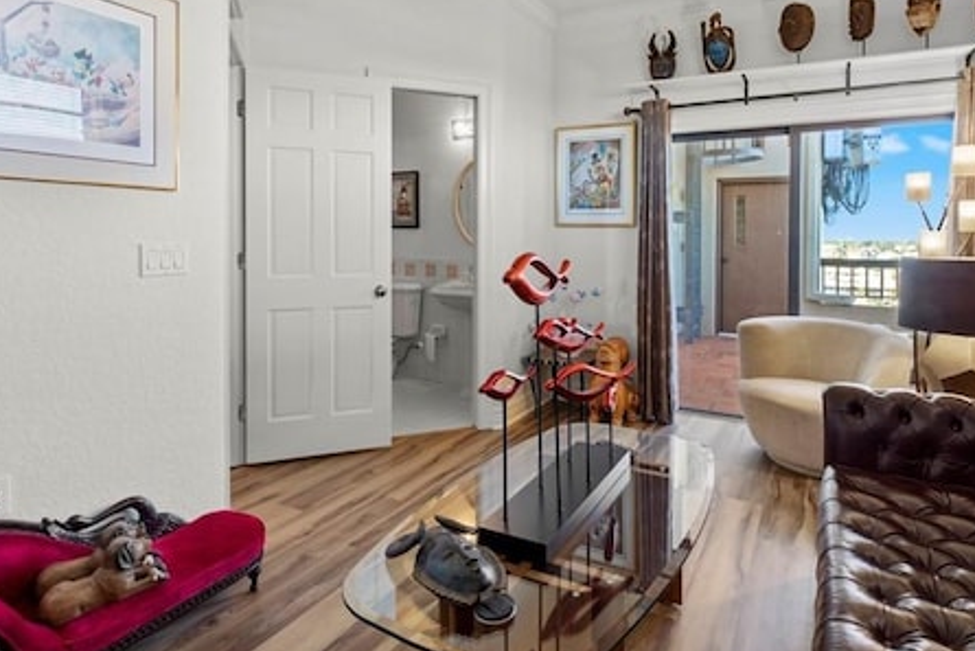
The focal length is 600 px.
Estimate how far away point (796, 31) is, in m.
3.610
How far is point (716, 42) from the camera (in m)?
3.812
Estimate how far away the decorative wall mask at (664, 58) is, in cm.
404.9
